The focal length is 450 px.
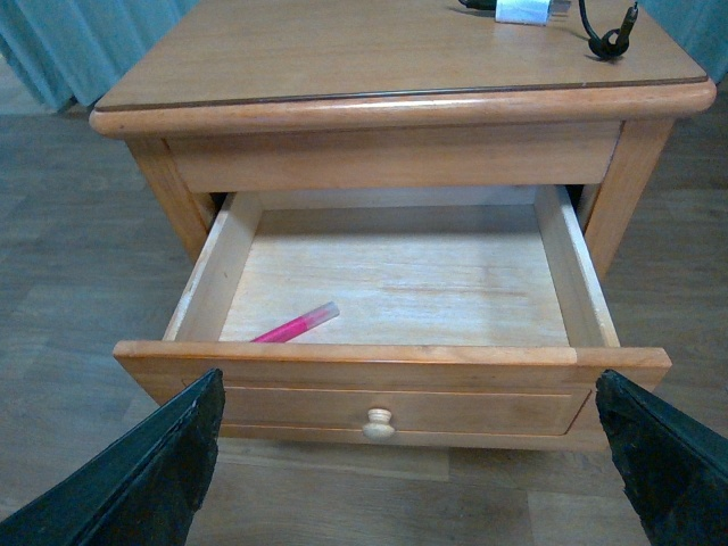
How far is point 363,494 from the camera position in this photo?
61.9 centimetres

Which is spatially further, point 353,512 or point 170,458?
point 353,512

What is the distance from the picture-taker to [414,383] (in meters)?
0.30

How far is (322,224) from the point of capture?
53.2 centimetres

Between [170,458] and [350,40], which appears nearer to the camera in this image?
[170,458]

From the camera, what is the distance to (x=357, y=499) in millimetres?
615

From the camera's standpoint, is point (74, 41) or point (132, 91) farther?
point (74, 41)

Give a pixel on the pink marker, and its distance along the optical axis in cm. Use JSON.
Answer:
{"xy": [297, 324], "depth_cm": 43.5}

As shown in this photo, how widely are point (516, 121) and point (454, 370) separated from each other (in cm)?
19.8

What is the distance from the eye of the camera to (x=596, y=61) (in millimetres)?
350

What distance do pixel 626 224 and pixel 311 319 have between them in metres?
0.31

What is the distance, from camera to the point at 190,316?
14.95 inches

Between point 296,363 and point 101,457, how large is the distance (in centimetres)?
22.9

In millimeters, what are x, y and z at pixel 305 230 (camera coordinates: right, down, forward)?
(-69, -56, 528)

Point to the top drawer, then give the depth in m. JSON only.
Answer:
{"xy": [398, 366], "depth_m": 0.291}

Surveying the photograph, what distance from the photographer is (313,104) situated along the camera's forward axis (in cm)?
35.3

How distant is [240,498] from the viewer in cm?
62.7

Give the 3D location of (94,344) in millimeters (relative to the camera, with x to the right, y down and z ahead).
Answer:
(-507, 124, 846)

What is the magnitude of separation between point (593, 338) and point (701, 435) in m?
0.30
